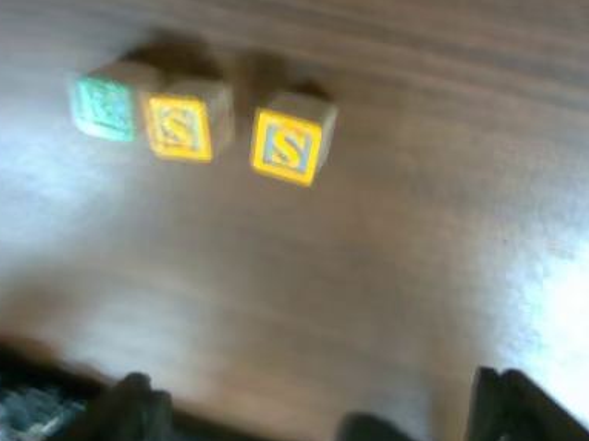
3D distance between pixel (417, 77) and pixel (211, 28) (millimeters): 104
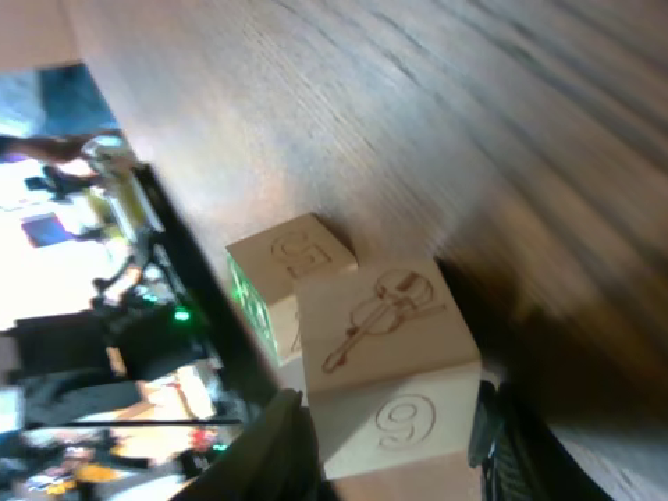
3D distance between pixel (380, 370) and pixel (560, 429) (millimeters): 40
